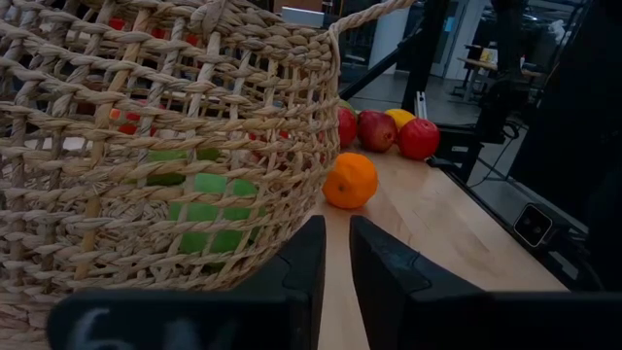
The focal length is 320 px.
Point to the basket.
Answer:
(166,146)

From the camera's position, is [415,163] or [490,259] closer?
[490,259]

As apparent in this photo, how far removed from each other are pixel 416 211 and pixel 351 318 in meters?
0.222

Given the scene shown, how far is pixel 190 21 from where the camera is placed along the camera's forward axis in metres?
0.103

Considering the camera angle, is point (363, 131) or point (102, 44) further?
point (363, 131)

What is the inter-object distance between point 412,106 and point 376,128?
7.55 inches

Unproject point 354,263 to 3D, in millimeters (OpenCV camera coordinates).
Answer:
(13, 26, 97)

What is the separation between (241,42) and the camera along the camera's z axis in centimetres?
11.1

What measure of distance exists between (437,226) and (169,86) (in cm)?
39.2

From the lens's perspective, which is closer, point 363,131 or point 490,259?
point 490,259

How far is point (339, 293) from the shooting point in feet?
0.965

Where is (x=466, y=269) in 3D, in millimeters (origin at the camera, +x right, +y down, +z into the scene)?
(168, 100, 345)

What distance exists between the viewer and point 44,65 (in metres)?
0.099

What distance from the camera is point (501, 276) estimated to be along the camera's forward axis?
0.340 meters

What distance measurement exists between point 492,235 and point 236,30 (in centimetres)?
42.1

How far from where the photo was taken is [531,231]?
381 millimetres

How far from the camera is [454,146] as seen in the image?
0.757 metres

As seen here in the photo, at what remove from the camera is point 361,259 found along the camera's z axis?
9.0 cm
